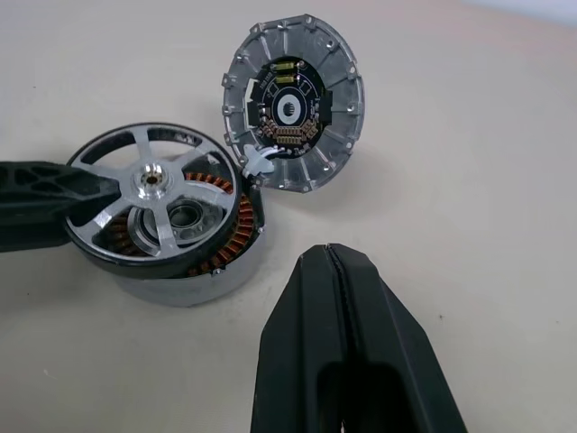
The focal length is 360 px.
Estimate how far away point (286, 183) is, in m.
0.20
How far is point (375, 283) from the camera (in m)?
0.07
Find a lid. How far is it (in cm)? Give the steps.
Location: (293, 105)
Edge pixels: (290, 18), (296, 191)
Span in the image = sqrt((296 - 290)^2 + (191 - 18)^2) = 173 px
True span: about 8.8 cm
Depth = focal length * true span / span in the image = 360 * 8.8 / 173 = 18.3 cm
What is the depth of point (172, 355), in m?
0.17
